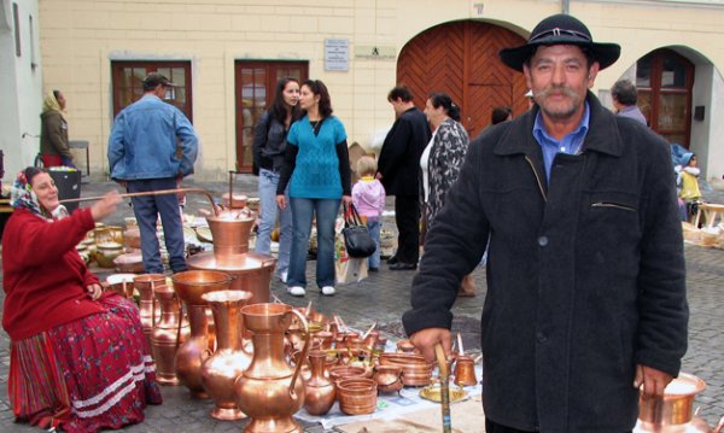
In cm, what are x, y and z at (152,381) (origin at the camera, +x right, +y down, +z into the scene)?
(-120, 95, 452)

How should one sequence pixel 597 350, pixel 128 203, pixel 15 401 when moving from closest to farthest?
pixel 597 350 < pixel 15 401 < pixel 128 203

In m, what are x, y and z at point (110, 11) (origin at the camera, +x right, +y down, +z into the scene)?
(-4.95, -4.03, 15.52)

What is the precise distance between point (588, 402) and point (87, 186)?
1407 cm

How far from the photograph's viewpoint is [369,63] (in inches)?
658

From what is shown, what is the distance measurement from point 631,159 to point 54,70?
15.1 metres

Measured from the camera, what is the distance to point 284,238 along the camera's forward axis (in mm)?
7699

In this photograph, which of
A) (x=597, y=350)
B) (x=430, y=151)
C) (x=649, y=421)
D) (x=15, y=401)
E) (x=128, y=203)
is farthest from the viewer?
(x=128, y=203)

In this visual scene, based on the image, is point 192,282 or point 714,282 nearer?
point 192,282

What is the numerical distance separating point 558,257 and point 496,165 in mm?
356

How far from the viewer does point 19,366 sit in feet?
13.8

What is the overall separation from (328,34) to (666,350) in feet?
48.8

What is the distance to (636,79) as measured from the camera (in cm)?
1955

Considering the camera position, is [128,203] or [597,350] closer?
[597,350]

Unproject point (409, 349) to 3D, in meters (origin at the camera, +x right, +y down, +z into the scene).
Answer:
(0.32, 0.90, 5.38)

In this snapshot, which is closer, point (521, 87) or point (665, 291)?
point (665, 291)

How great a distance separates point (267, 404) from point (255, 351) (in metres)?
0.27

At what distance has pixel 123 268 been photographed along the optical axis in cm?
788

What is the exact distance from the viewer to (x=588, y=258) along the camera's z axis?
2.29 m

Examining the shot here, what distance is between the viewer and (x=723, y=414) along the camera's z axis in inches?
173

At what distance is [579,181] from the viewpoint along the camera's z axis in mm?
2303

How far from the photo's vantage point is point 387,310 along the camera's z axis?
22.3ft

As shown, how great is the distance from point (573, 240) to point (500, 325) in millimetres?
358
